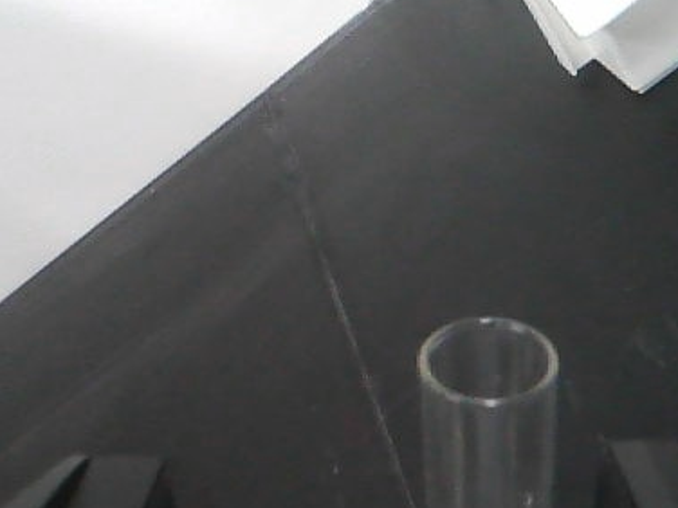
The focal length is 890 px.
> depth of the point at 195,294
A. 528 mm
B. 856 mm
A
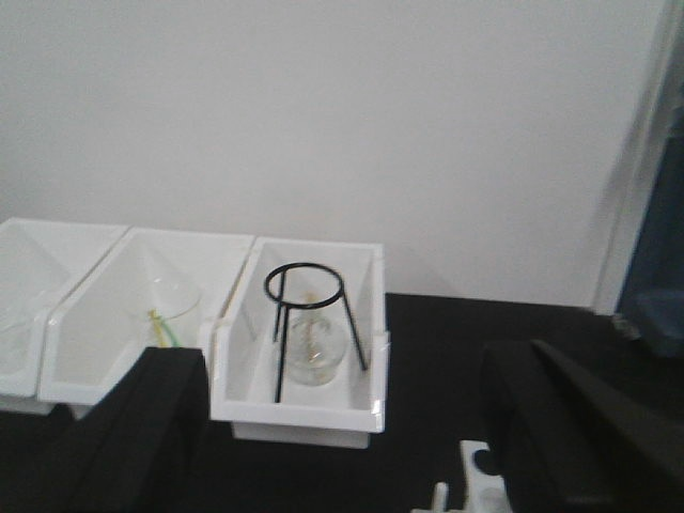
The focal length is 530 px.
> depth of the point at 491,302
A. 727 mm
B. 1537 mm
A
